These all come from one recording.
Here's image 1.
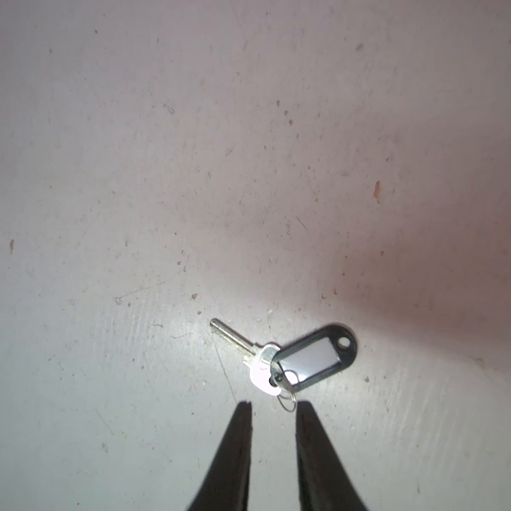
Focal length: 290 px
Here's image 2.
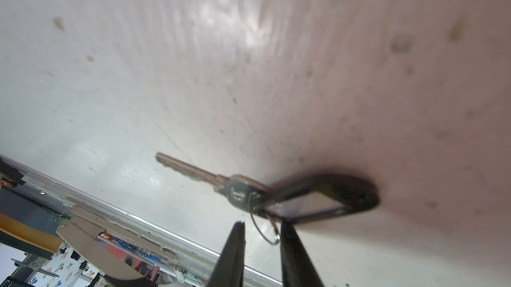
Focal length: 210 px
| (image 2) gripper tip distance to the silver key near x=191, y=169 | 4cm. |
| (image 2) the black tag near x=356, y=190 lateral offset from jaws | Right by 3cm. |
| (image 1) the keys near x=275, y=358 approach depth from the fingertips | 6cm. |
